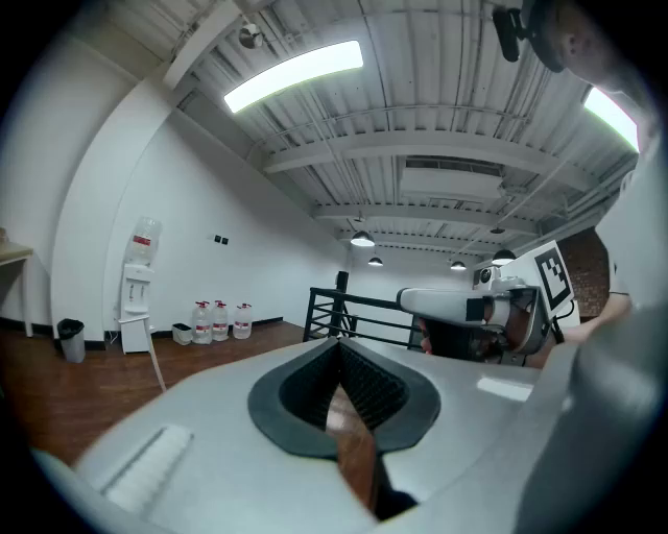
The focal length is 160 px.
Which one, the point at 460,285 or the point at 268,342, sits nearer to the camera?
the point at 268,342

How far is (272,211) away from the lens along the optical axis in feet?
9.017

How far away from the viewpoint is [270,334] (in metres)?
2.493

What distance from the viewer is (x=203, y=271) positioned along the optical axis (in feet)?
5.651

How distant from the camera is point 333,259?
5617 millimetres

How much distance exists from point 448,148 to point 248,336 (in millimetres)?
3594

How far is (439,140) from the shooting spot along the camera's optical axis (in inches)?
50.77

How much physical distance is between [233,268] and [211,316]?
30.37 inches

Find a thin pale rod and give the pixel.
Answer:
(157, 367)

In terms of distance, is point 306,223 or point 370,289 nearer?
point 306,223

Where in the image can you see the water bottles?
(218, 321)

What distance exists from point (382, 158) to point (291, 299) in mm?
3374

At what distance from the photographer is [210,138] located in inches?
55.00

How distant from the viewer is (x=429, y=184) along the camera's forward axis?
1.932 m

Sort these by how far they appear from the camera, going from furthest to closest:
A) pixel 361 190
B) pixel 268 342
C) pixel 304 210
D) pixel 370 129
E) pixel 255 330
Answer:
pixel 304 210 → pixel 361 190 → pixel 255 330 → pixel 268 342 → pixel 370 129

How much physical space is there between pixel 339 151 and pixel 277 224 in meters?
1.778

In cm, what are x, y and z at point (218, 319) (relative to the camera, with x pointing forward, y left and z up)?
(176.1, 154.1, -75.3)

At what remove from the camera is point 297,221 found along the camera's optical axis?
346.5 centimetres

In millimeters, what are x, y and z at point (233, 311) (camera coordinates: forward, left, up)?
(2198, 1604, -764)
